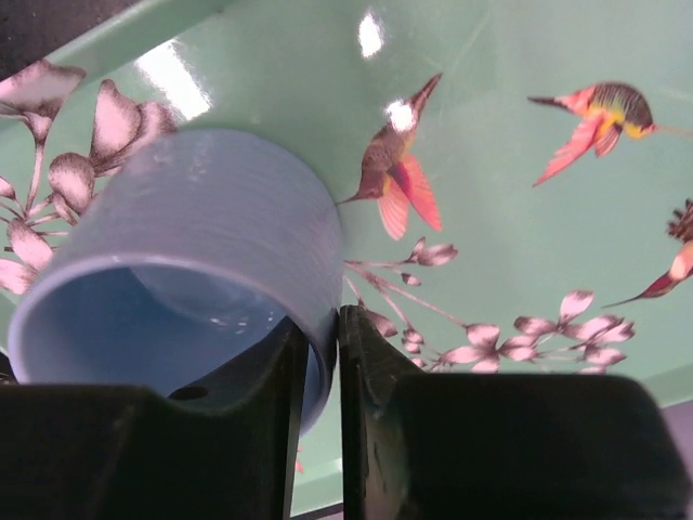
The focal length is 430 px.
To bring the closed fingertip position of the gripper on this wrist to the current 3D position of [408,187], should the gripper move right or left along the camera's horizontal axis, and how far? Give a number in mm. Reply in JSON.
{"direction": "right", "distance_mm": 35}

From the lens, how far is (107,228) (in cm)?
11.4

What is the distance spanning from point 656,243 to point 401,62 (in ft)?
0.52

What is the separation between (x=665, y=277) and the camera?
0.23 metres

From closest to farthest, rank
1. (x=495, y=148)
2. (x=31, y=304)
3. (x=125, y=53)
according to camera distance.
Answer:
(x=31, y=304)
(x=125, y=53)
(x=495, y=148)

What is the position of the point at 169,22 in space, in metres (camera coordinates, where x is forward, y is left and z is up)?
(0.143, 0.060, 0.082)

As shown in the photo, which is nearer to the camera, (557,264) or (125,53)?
(125,53)

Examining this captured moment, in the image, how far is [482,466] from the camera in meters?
0.03

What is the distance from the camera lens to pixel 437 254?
208 mm

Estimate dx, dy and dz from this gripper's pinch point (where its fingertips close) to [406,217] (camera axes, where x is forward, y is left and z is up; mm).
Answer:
(46, -35, 38)

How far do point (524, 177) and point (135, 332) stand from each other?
177 millimetres

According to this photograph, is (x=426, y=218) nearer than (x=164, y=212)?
No

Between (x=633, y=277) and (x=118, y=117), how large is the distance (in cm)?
25.7

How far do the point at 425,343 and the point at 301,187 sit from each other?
0.12 meters

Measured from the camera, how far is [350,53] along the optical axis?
0.514 ft

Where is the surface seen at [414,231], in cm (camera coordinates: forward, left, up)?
(20.0, -3.1, 1.5)

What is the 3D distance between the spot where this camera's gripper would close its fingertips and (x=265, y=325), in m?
0.06

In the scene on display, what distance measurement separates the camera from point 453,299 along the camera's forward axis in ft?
0.74

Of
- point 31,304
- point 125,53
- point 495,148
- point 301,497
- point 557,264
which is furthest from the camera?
point 301,497

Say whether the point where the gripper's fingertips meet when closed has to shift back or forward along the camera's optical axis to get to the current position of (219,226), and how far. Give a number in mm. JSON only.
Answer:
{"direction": "back", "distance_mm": 31}

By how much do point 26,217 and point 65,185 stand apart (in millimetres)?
26

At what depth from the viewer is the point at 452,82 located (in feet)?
0.54

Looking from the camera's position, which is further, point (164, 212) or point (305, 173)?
point (305, 173)

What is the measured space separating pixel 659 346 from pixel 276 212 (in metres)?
0.25

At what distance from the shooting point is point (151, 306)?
0.600 ft

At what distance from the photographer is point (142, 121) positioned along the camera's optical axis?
6.53 inches

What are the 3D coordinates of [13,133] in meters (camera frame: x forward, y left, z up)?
(0.166, 0.131, 0.051)
